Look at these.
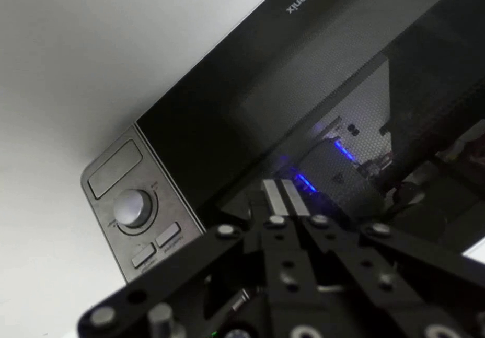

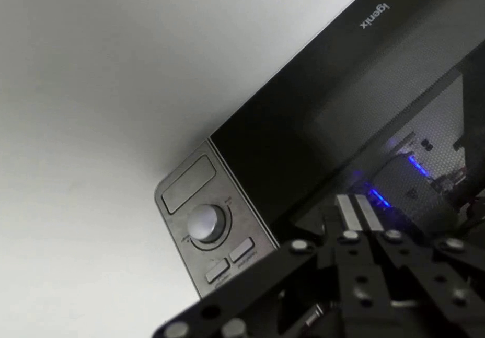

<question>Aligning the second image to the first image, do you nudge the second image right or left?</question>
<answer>left</answer>
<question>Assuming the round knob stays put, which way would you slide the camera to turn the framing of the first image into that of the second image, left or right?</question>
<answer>left</answer>
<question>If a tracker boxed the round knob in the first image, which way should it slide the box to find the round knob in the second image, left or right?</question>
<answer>right</answer>
